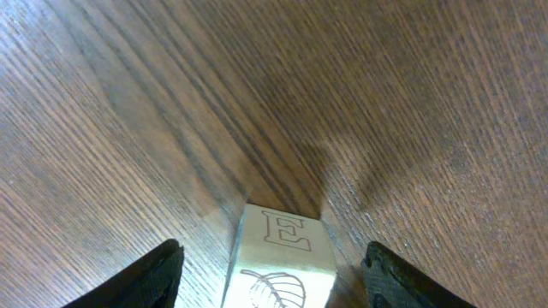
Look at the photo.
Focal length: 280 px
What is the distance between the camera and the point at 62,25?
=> 9.1 centimeters
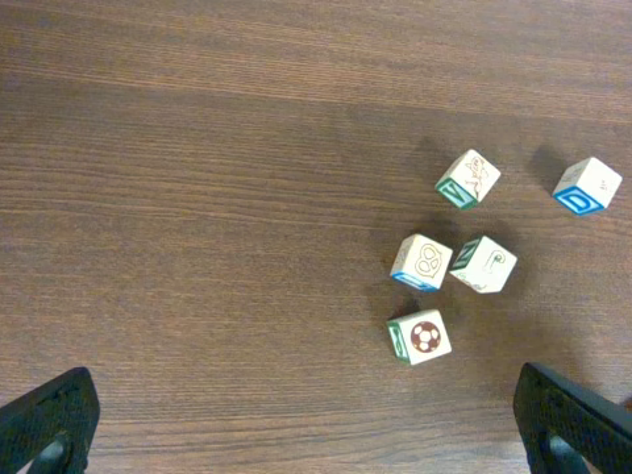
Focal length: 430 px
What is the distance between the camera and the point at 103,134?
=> 32.2 centimeters
